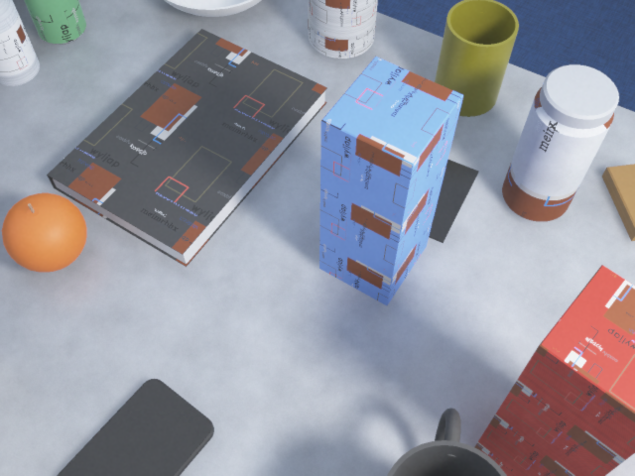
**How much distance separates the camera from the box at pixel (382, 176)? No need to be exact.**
486 mm

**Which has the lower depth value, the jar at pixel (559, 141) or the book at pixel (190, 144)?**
the jar

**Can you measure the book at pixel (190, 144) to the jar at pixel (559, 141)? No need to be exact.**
334 mm

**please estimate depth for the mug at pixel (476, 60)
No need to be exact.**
676 mm

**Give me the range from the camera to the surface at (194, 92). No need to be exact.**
727 mm

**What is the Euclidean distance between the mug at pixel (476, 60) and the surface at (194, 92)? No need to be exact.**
277 mm

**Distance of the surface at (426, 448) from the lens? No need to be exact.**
446 mm

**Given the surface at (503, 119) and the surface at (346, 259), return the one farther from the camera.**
the surface at (503, 119)

